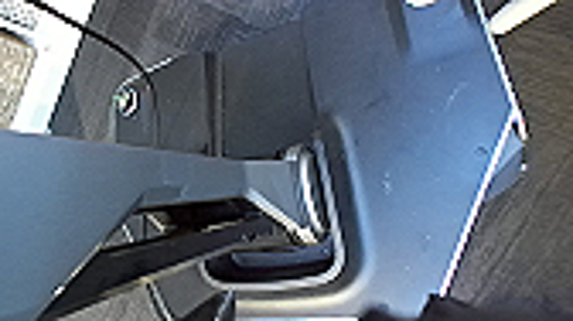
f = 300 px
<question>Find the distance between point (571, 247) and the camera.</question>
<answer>561 millimetres.</answer>
